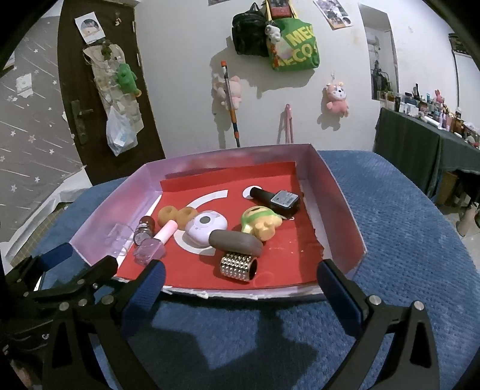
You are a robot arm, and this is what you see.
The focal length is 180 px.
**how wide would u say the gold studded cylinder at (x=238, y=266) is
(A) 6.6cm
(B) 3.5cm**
B

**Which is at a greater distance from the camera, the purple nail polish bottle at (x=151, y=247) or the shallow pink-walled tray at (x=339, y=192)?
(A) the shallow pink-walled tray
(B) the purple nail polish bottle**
B

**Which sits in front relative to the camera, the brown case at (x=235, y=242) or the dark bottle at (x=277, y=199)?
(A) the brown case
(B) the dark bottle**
A

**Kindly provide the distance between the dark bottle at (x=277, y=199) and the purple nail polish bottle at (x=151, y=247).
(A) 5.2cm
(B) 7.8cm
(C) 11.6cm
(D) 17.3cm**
D

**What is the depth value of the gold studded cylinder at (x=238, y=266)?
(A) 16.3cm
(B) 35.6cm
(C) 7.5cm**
A

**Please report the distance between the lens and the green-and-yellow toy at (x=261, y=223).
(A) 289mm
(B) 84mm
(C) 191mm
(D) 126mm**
C

